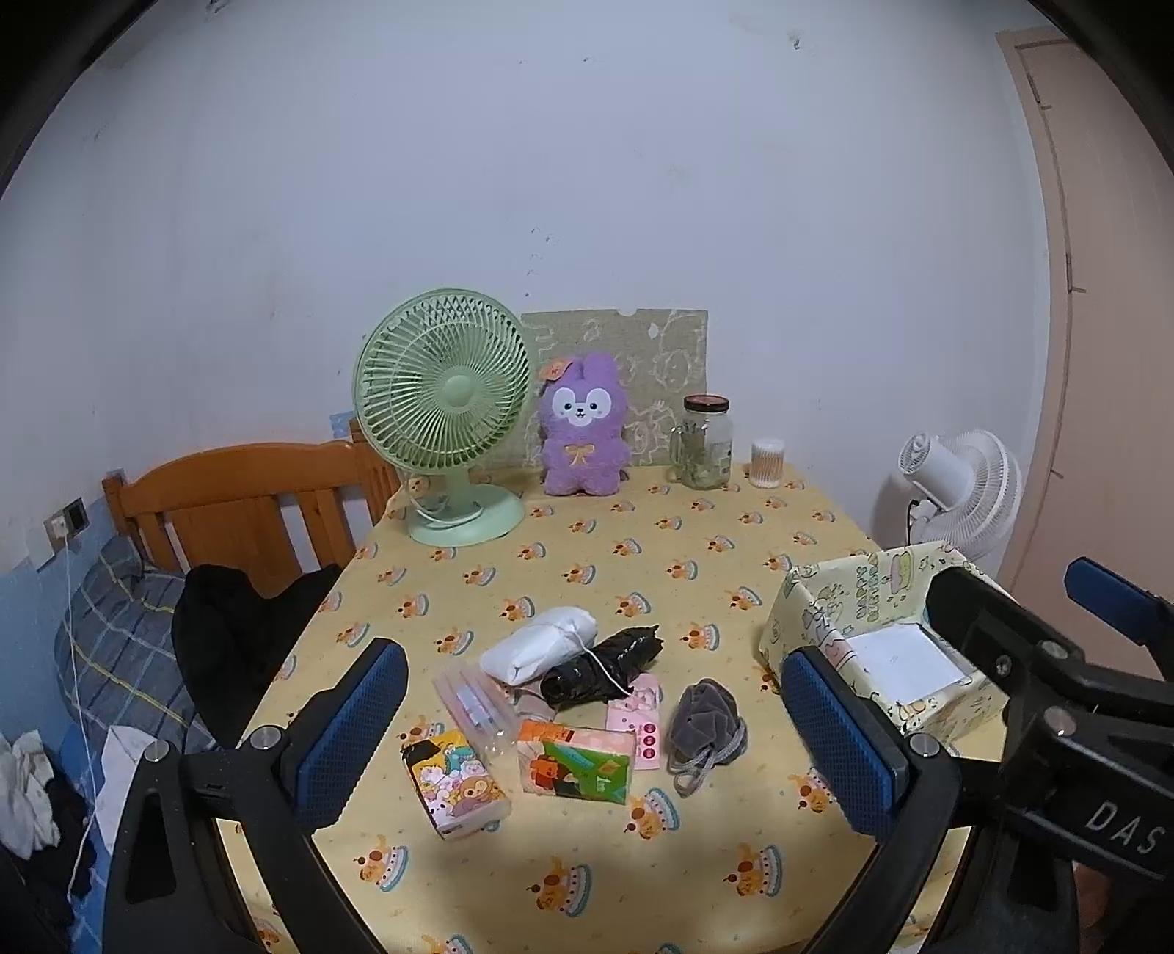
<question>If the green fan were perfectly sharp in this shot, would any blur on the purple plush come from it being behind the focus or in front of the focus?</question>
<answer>behind the focus</answer>
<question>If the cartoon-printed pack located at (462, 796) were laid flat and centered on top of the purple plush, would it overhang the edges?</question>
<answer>no</answer>
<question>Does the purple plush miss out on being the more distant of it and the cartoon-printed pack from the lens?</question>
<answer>no</answer>
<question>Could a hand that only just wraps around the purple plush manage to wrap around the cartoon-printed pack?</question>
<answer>yes</answer>
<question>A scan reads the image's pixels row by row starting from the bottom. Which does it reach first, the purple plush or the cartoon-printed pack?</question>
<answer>the cartoon-printed pack</answer>
